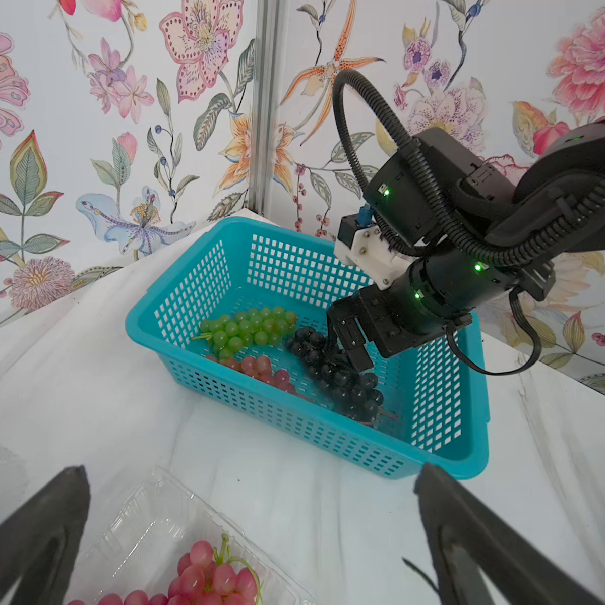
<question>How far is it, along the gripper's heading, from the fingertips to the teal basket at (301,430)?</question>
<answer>Approximately 7.7 in</answer>
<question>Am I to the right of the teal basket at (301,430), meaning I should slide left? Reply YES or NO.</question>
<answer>NO</answer>
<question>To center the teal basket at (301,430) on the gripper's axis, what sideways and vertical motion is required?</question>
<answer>Right: 1.9 in and down: 7.5 in</answer>
